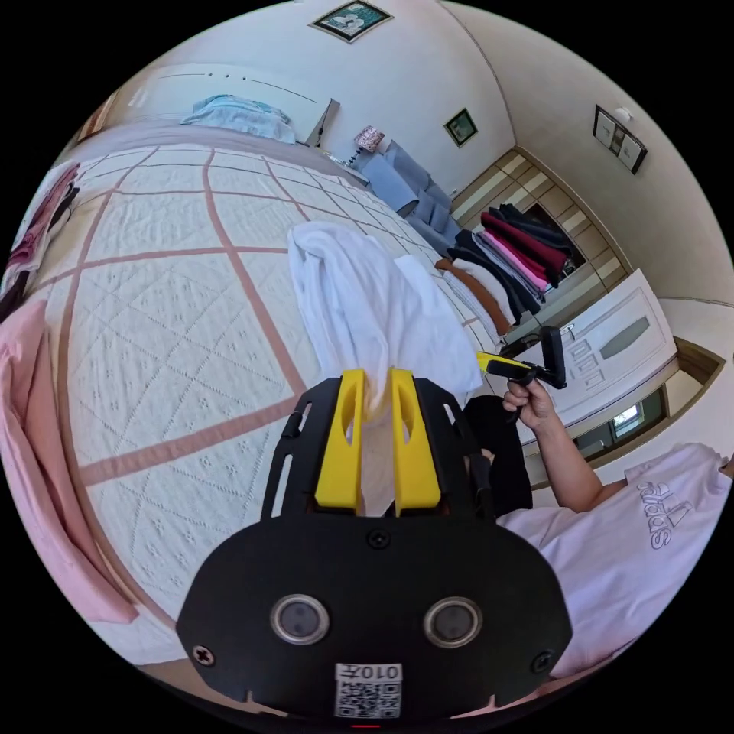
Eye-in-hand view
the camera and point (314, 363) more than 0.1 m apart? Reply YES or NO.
YES
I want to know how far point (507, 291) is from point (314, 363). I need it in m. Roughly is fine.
Going straight from point (507, 291) to point (314, 363) covers 0.76 m.
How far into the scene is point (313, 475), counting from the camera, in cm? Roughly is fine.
From the lens, point (313, 475) is about 7 cm away.
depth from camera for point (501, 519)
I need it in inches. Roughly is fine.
The camera sees point (501, 519) at a depth of 12 in.
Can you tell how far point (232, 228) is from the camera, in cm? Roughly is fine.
Point (232, 228) sits 23 cm from the camera.
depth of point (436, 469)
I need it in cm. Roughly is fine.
In this image, the depth of point (436, 469) is roughly 7 cm.
